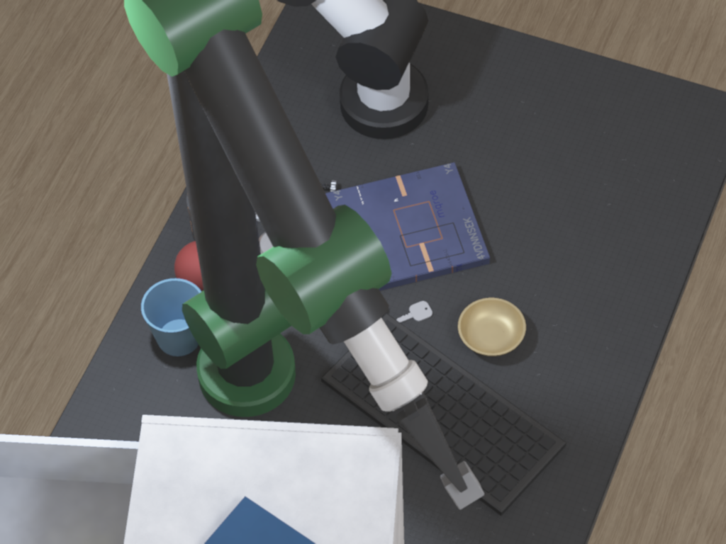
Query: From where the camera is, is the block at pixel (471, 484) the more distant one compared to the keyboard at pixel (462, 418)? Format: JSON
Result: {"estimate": false}
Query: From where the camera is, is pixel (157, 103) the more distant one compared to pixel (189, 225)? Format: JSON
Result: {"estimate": true}
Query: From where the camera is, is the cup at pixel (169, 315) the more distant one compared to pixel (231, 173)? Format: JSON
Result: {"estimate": true}
